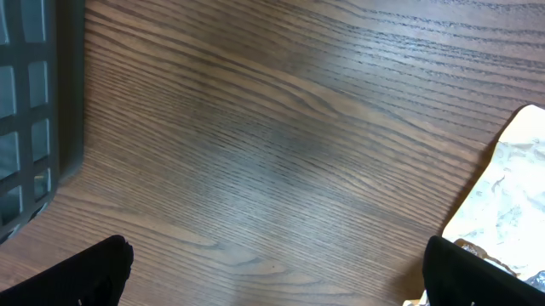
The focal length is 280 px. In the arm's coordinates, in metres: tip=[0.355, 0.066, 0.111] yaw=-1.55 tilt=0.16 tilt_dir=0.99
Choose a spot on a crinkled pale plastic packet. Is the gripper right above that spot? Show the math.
Crinkled pale plastic packet: pixel (498, 219)
Going straight down, the gripper lands at: (292, 144)
Error right in the picture ≈ 0.146 m
Error up in the picture ≈ -0.044 m
Picture right, in the arm's axes = (cos(yaw), sin(yaw)) = (cos(-1.55), sin(-1.55)) = (0.021, -1.000)
Picture up, in the arm's axes = (-sin(yaw), cos(yaw)) = (1.000, 0.021)
Move = error right * picture right + error up * picture up = 0.146 * (0.021, -1.000) + (-0.044) * (1.000, 0.021) = (-0.041, -0.147) m
New position = tip + move = (0.355, 0.066) + (-0.041, -0.147) = (0.314, -0.081) m
Length of the move = sqrt((-0.041)^2 + (-0.147)^2) = 0.153 m
Lined up (within 0.02 m)? 0.153 >= 0.02, so no
